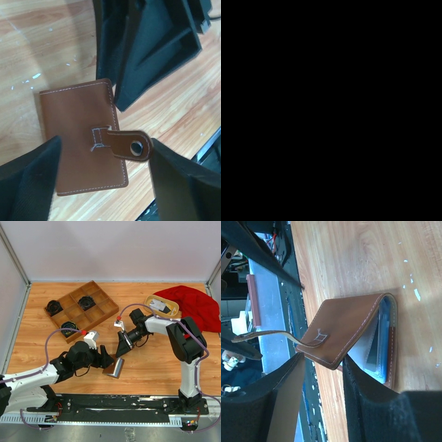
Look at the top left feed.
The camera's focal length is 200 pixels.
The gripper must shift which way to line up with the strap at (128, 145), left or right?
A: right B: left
A
